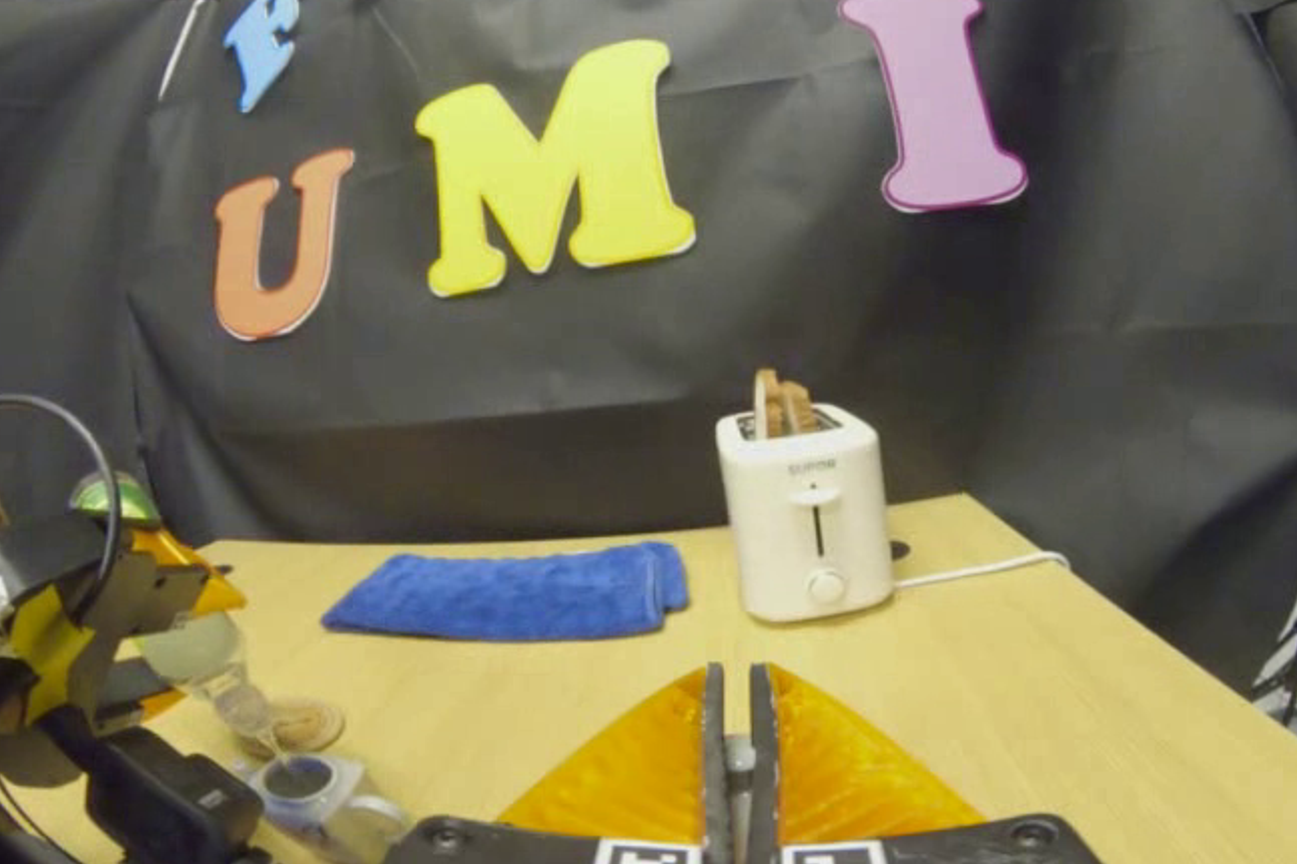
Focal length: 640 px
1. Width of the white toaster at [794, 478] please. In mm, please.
121 mm
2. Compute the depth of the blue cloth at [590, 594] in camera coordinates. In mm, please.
544 mm
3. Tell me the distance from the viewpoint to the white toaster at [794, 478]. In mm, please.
467 mm
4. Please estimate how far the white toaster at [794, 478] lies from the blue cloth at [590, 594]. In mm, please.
238 mm
